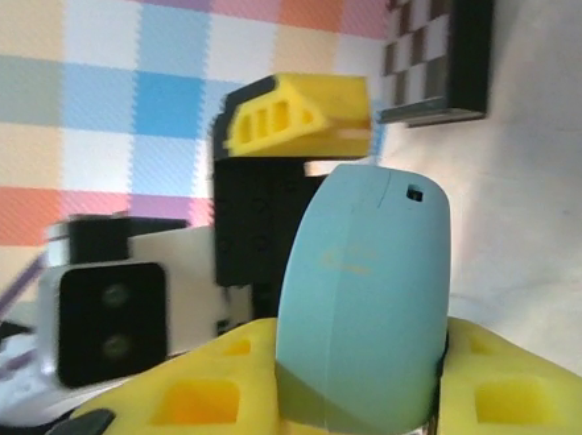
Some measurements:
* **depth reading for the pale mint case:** 76mm
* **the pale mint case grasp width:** 25mm
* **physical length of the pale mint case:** 43mm
